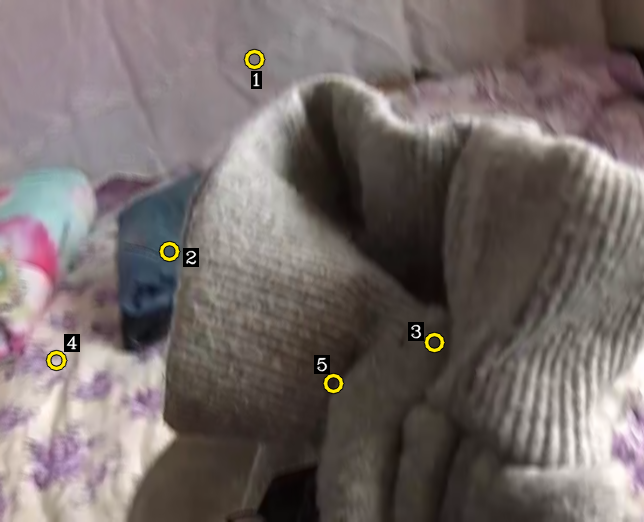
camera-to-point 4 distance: 49 cm
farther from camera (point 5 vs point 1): point 1
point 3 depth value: 9 cm
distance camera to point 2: 51 cm
